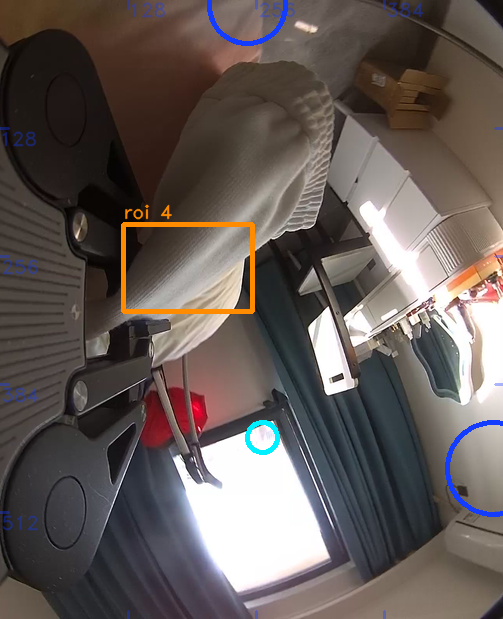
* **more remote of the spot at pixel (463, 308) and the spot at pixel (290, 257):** the spot at pixel (290, 257)
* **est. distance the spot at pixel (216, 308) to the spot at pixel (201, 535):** 1.580 m
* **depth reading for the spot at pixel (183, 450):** 1.130 m
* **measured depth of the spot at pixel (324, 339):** 1.264 m
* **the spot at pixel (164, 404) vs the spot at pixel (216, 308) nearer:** the spot at pixel (216, 308)
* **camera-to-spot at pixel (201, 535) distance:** 1.377 m
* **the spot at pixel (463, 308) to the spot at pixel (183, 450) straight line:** 1.296 m
